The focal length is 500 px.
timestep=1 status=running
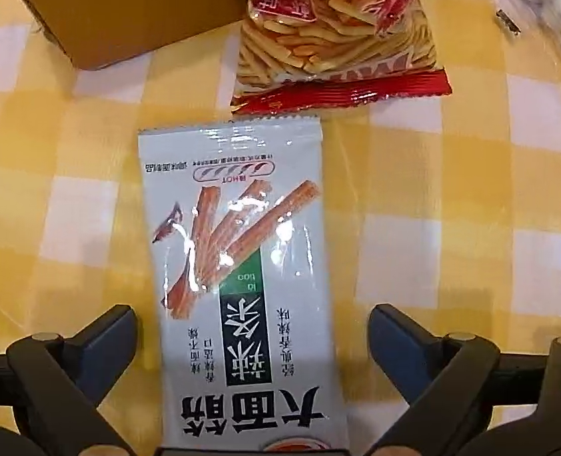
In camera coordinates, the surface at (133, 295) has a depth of 16 cm.
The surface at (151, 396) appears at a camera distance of 15 cm.
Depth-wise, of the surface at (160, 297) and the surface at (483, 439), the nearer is the surface at (483, 439).
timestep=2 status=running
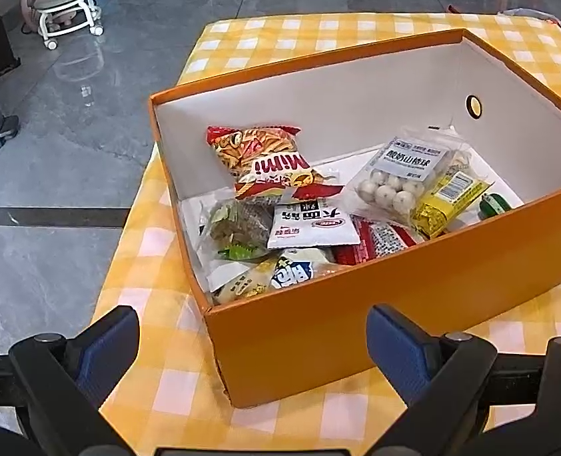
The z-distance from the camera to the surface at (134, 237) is 41 cm.
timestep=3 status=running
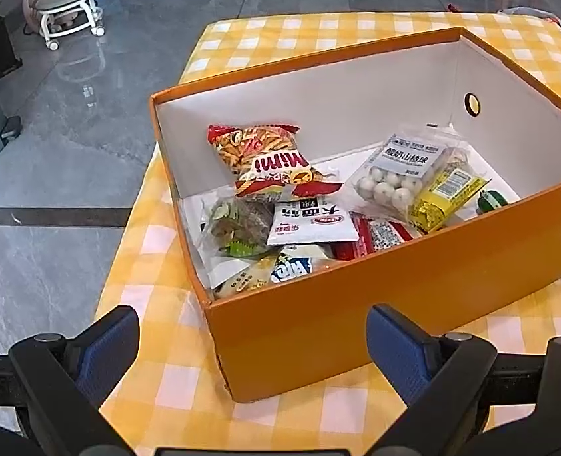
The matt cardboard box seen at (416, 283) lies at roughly 27 cm from the camera.
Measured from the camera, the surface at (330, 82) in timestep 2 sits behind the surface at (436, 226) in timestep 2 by 6 cm.
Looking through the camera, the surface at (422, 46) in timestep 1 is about 15 cm away.
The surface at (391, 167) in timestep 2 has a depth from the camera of 37 cm.
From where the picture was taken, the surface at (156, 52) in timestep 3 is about 157 cm away.
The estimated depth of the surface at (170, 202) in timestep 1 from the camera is 16 cm.
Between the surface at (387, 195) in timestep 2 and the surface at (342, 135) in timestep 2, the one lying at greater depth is the surface at (342, 135) in timestep 2.
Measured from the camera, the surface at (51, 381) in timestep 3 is 8 cm away.
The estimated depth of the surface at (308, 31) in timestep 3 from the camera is 66 cm.
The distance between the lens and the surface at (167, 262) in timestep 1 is 15 cm.
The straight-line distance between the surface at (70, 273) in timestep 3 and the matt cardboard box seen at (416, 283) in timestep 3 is 81 cm.
